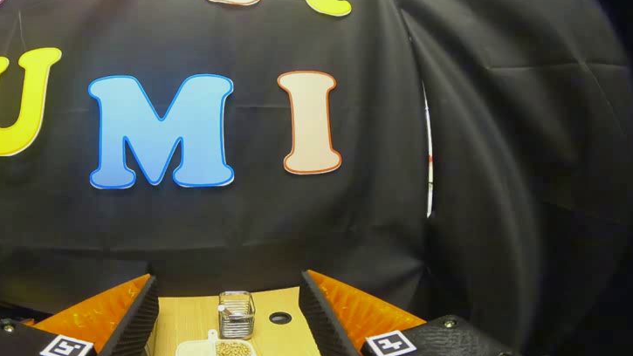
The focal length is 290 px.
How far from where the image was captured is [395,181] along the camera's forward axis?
852 mm

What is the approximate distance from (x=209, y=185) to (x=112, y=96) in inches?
13.44

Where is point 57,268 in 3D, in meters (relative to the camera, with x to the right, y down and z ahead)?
(-0.626, 0.291, 0.451)

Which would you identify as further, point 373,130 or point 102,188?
point 373,130

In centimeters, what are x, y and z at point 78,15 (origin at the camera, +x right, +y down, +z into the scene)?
(-56.1, -48.5, 40.0)

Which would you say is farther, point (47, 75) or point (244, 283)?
point (244, 283)

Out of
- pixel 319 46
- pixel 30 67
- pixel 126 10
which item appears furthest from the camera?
pixel 319 46

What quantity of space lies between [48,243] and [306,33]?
3.158 feet

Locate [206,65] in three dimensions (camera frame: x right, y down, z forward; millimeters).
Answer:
(-250, -313, 589)

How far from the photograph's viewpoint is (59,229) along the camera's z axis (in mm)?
455

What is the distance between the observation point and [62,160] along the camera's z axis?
448 mm

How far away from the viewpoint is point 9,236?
0.372 metres

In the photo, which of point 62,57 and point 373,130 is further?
point 373,130

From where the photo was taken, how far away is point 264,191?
68.8 centimetres

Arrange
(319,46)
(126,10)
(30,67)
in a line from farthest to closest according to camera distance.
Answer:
1. (319,46)
2. (126,10)
3. (30,67)

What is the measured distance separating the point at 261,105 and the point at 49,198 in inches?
23.68

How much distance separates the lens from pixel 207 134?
0.605 m

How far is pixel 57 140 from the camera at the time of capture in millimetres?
435

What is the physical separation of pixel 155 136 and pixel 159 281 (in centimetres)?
42.1

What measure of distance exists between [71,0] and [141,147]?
53.8cm

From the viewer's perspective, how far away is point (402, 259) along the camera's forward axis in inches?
35.87

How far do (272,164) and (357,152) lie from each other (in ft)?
0.851

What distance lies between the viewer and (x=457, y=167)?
0.809 metres
